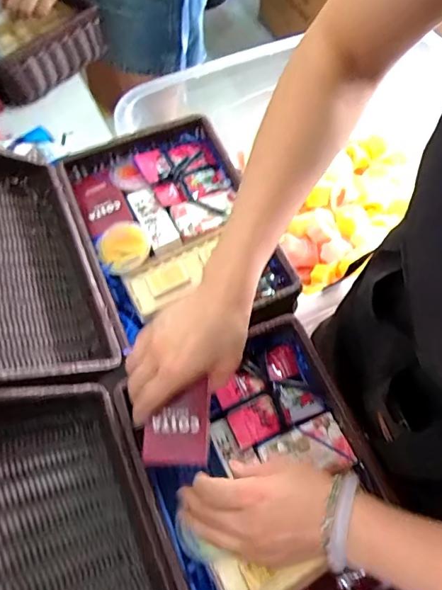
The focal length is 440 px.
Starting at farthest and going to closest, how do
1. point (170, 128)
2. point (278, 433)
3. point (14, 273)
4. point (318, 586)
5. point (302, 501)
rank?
1. point (170, 128)
2. point (14, 273)
3. point (278, 433)
4. point (318, 586)
5. point (302, 501)

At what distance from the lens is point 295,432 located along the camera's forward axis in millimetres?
468

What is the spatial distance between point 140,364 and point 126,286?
17.3cm

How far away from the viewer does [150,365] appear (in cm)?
37.3

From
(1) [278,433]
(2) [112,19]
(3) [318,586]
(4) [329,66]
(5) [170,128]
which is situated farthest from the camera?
(2) [112,19]

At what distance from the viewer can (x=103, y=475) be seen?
17.49 inches

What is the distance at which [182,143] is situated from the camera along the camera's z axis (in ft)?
2.047

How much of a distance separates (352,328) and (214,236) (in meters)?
0.203

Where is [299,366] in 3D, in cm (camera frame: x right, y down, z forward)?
(9.1, 8.2, 50.5)

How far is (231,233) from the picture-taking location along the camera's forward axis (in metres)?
0.357

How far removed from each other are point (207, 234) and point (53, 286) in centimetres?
19.0

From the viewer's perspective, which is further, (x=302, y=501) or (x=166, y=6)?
(x=166, y=6)

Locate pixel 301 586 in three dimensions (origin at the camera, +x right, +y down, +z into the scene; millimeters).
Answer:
(74, 266, 406)

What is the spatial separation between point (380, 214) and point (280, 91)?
66.6 centimetres

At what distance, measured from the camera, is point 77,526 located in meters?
0.404

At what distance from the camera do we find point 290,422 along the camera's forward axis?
47.8 cm

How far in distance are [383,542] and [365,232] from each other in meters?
0.630

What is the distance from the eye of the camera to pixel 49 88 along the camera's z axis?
75.4 cm

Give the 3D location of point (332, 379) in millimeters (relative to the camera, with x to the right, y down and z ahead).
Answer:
(117, 89, 460)

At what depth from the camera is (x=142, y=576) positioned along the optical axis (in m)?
0.411

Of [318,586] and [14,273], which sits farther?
[14,273]

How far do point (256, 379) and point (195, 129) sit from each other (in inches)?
14.11
